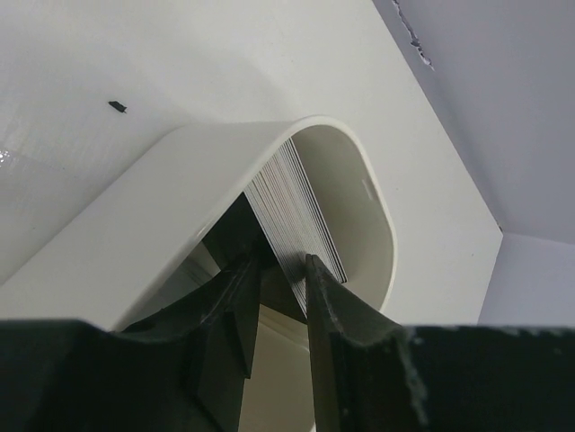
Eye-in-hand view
1. What depth does the camera see pixel (230, 83) at, in centimeters? No need to be exact. Use a full sentence.
The z-distance from the camera to pixel (230, 83) is 17 cm.
2. what is distance of pixel (276, 347) to the camera
(Unit: centimeters) No need to be exact. Use a full sentence.
Looking through the camera, pixel (276, 347) is about 16 cm away.
3. Pixel (326, 360) — depth, in centimeters? No need to be exact. Use a full sentence.
Pixel (326, 360) has a depth from the camera of 6 cm.
4. Please determine how far apart pixel (230, 83) and pixel (276, 347) are. (Unit: centimeters) No need to be exact. Use a full sentence.
The 3D distance between pixel (230, 83) and pixel (276, 347) comes to 13 cm.
5. please estimate depth for pixel (305, 181)
(Unit: centimeters) No need to be exact. Use a full sentence.
The z-distance from the camera to pixel (305, 181) is 13 cm.
6. In terms of distance from the camera, does pixel (497, 238) exceed pixel (315, 175)? Reply YES or NO.
YES
